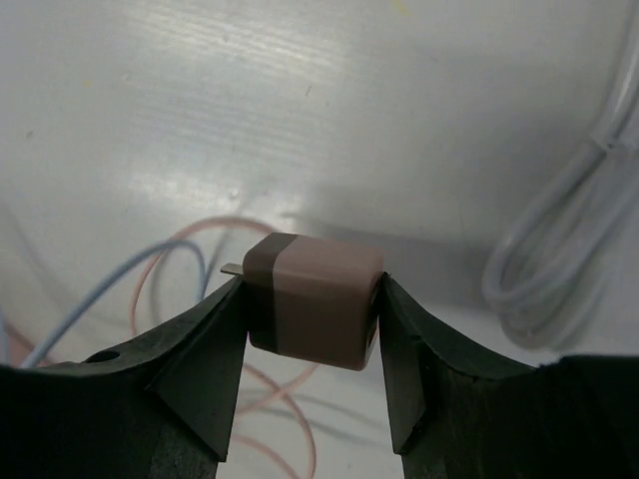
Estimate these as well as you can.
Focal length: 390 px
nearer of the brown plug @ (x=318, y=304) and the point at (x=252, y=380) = brown plug @ (x=318, y=304)
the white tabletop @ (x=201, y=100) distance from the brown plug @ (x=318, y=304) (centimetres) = 10.6
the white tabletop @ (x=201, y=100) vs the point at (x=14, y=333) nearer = white tabletop @ (x=201, y=100)
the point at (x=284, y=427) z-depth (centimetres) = 22.1
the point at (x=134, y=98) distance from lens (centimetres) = 17.5
